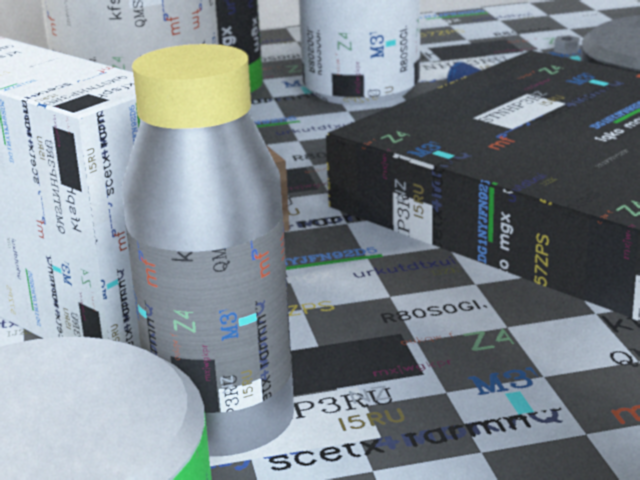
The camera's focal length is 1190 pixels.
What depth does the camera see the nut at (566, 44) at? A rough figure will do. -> 66 cm.
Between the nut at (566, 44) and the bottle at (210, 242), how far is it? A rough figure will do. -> 40 cm.
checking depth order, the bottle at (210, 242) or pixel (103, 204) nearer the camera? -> The bottle at (210, 242).
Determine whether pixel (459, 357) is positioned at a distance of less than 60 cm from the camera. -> Yep.
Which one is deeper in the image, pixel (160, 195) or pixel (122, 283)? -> Pixel (122, 283).
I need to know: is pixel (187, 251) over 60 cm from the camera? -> Nope.
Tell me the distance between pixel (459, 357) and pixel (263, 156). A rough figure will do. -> 11 cm.
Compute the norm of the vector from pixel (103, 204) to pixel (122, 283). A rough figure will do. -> 3 cm.
